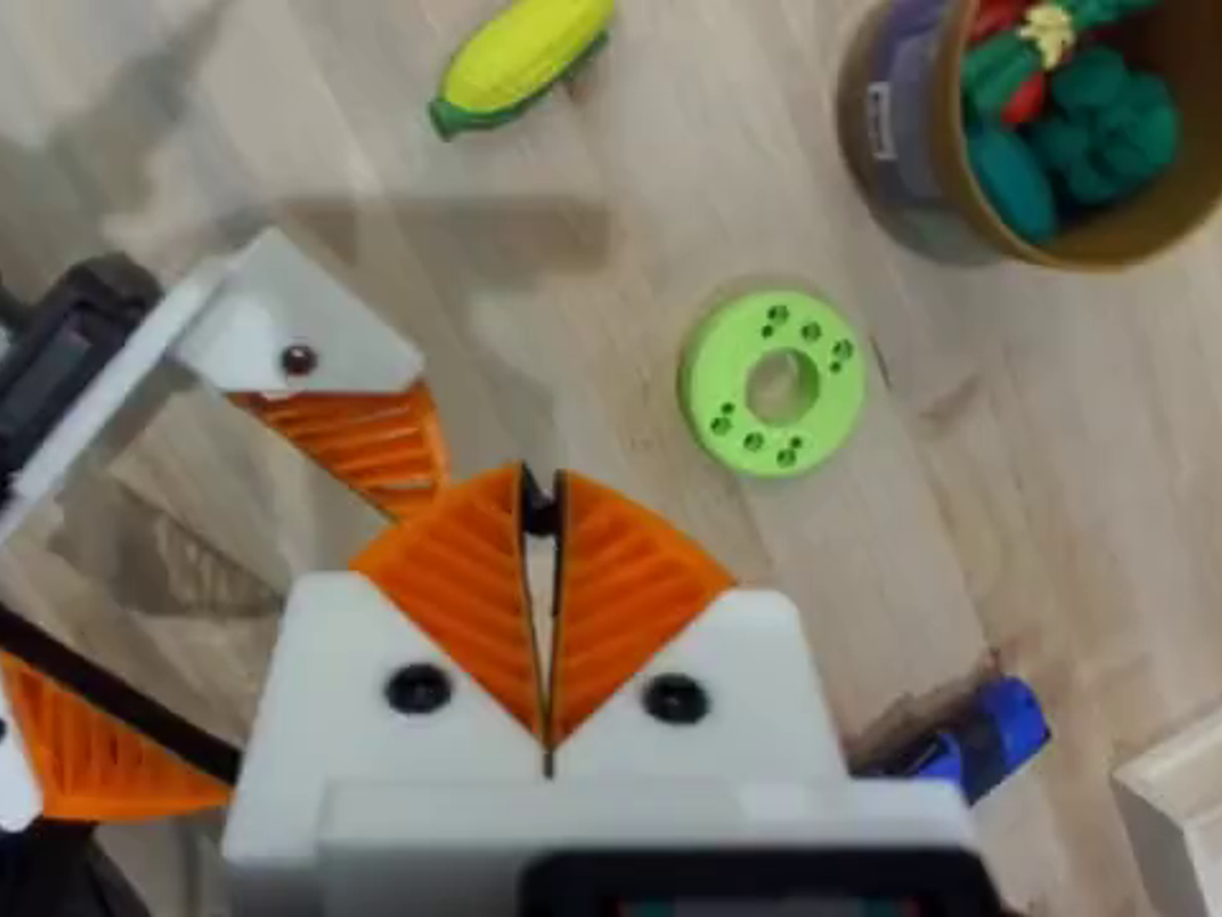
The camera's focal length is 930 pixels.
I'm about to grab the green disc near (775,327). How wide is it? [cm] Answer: Best guess: 9.0 cm.
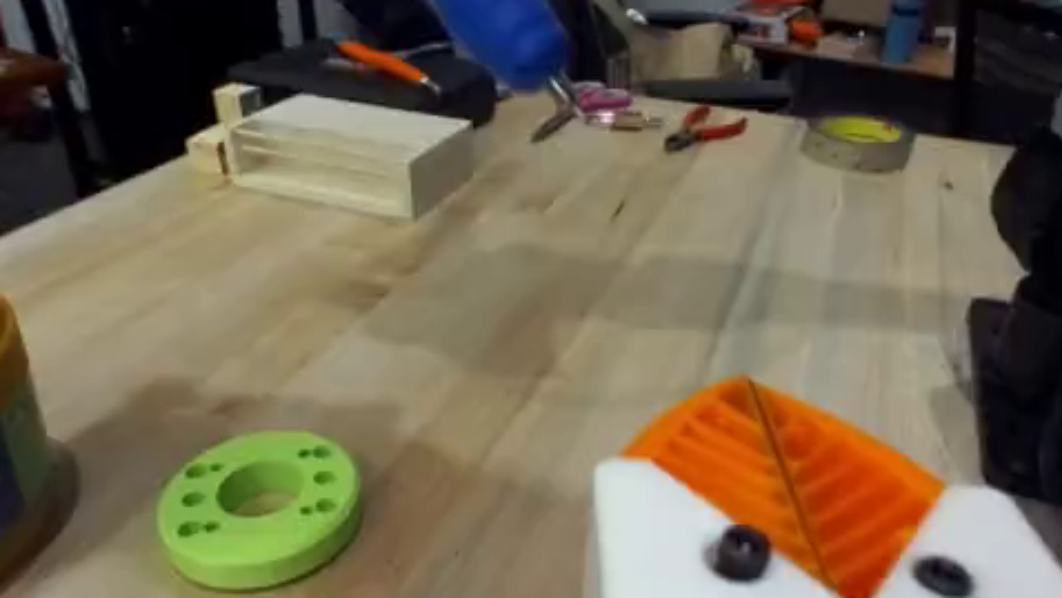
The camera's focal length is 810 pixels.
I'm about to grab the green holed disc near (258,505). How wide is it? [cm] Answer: Best guess: 8.7 cm.
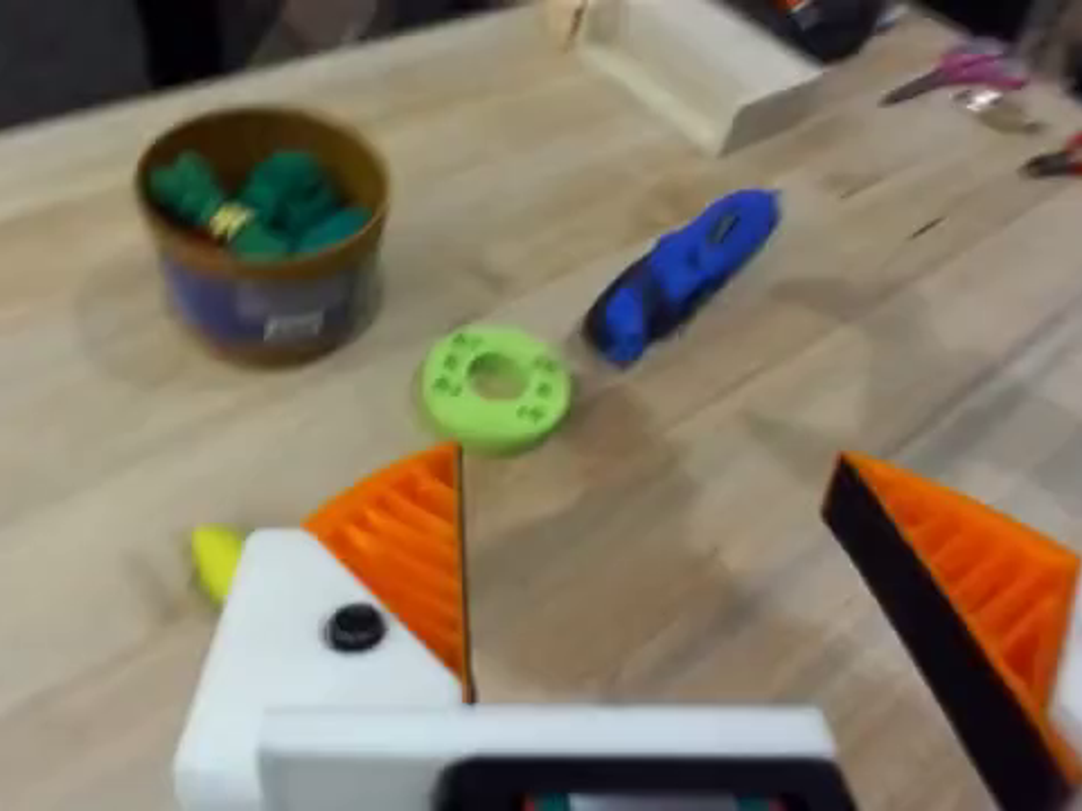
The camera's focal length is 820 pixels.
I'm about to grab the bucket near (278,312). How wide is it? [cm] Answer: Best guess: 13.3 cm.
